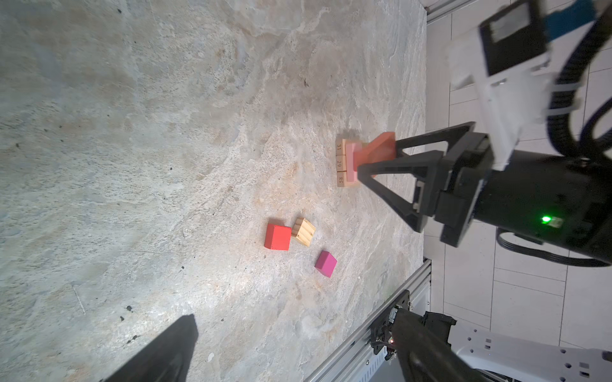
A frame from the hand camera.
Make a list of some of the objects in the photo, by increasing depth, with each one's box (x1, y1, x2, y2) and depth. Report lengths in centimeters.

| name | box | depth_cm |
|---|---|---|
| red cube | [264, 223, 292, 251] | 27.6 |
| wooden block | [291, 218, 316, 246] | 30.6 |
| pink block | [315, 251, 337, 277] | 34.8 |
| wooden block | [336, 155, 346, 172] | 37.2 |
| wooden block | [335, 138, 346, 155] | 37.3 |
| wooden block | [337, 171, 346, 187] | 37.4 |
| pink block | [345, 142, 362, 183] | 38.1 |

